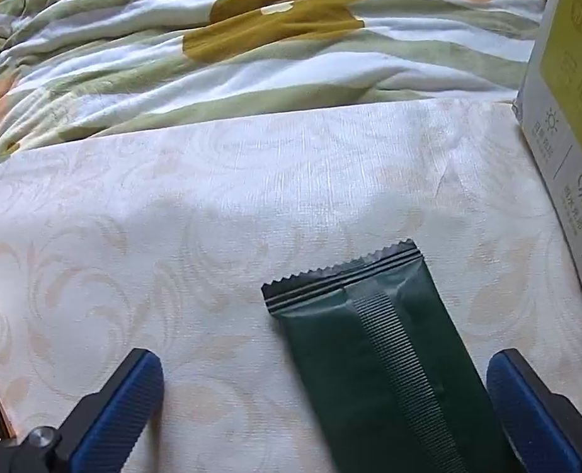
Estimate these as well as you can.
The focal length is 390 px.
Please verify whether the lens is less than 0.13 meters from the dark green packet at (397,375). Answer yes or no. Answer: Yes.
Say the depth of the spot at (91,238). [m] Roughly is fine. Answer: 0.13
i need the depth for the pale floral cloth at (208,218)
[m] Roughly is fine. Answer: 0.13
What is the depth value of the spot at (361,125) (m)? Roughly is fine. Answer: 0.14
